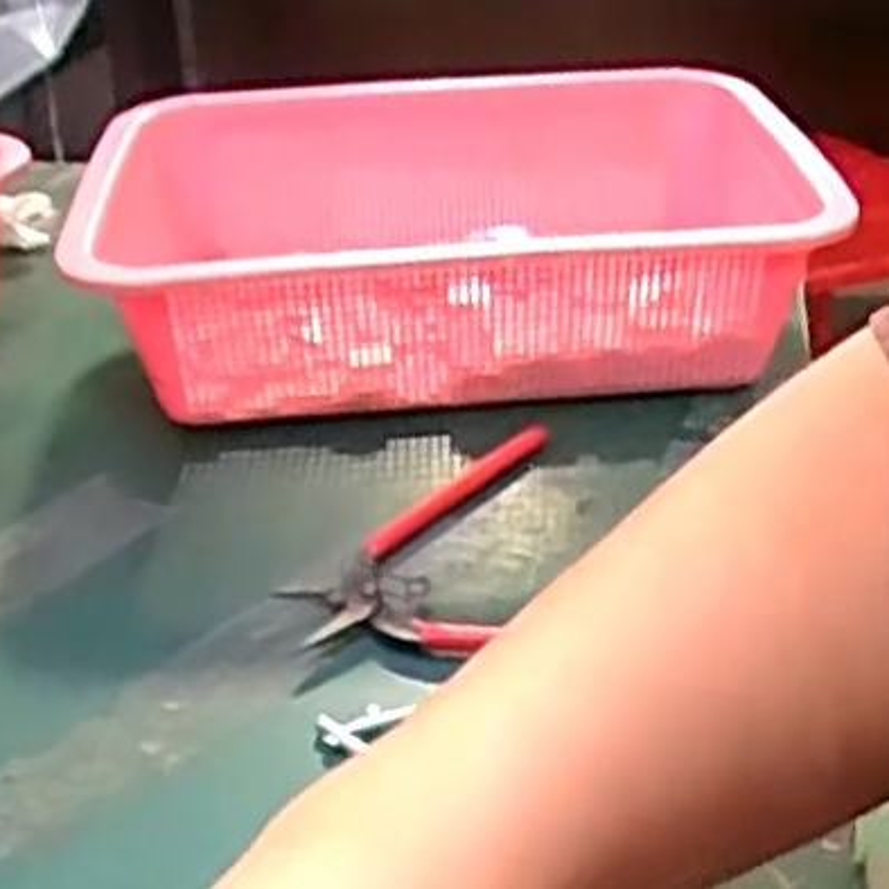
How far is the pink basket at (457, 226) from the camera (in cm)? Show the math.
Endpoints: (56, 266), (858, 216)
Real span: about 35.0 cm
Apparent span = sqrt((858 - 56)^2 + (266 - 216)^2) = 804 px
Focal length: about 1460 px
Depth = focal length * real span / apparent span = 1460 * 35.0 / 804 = 63.6 cm
